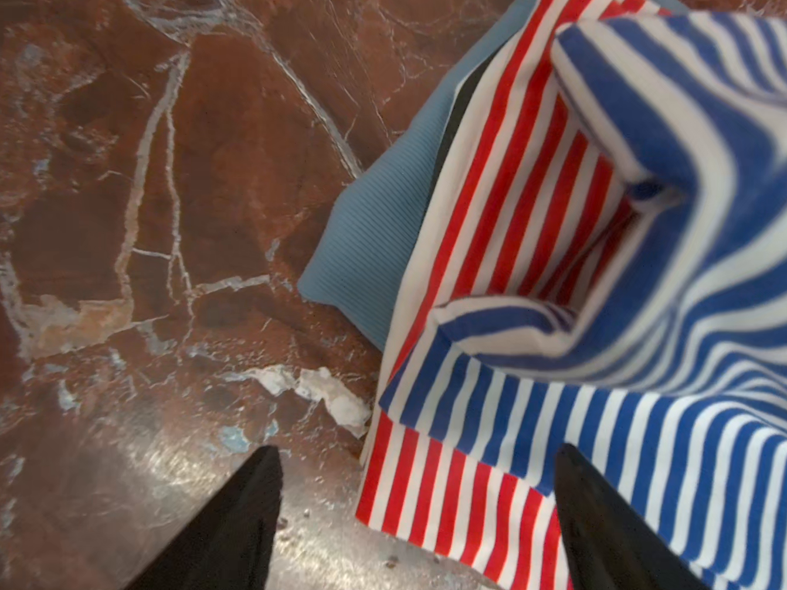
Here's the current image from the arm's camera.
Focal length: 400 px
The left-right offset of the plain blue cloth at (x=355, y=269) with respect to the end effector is 21 mm left.
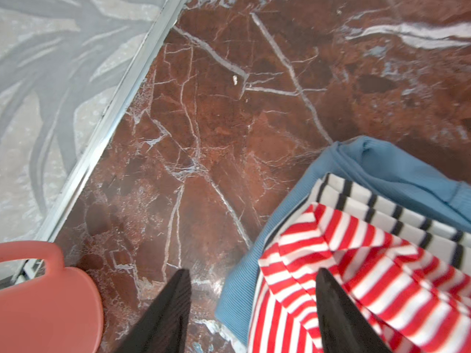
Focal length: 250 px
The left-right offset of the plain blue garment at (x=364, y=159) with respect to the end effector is 84 mm right.
